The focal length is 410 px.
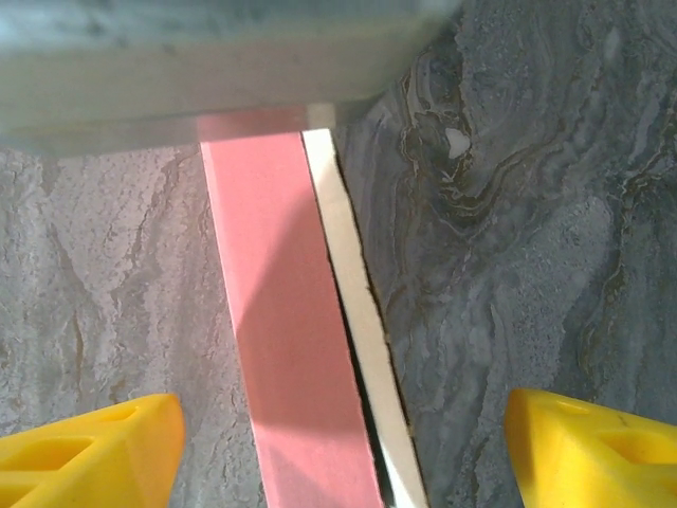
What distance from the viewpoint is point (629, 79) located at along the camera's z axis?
1.085ft

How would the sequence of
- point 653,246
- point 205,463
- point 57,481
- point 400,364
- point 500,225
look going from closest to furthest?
point 57,481
point 205,463
point 400,364
point 500,225
point 653,246

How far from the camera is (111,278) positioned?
0.687 feet

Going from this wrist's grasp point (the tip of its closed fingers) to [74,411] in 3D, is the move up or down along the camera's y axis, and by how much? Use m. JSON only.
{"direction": "down", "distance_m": 0.040}

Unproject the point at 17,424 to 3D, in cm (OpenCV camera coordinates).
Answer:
(-14.9, 7.9, 18.9)

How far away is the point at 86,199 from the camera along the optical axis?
212mm

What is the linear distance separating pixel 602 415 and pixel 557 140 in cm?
27.5

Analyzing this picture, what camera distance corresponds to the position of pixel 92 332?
8.00 inches

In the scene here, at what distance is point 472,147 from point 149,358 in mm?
236

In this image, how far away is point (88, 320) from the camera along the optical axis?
0.20m

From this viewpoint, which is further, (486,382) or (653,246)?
(653,246)

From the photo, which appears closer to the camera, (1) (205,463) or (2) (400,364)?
(1) (205,463)

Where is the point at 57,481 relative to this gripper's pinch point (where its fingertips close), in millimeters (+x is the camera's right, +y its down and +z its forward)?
(-43, -2, -33)

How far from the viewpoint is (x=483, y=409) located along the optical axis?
25.1cm

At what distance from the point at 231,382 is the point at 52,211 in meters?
0.13

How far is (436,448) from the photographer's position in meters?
0.24

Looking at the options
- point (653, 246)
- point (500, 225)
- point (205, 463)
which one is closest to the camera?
point (205, 463)

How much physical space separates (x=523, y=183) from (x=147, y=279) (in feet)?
0.81

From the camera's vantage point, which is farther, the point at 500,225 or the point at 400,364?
the point at 500,225

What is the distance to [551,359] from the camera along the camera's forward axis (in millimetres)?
269

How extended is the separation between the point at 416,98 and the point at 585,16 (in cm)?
18.0

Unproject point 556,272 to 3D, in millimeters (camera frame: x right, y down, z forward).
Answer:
(149, 12, 281)

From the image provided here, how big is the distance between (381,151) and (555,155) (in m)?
0.14

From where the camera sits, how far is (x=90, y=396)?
0.651 ft

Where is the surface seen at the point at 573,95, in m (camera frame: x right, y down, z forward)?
(0.178, -0.121, 0.312)

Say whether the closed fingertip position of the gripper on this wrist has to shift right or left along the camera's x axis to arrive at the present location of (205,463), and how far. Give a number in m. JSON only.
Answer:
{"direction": "left", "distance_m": 0.069}

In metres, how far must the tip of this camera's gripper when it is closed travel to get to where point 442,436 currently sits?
0.17
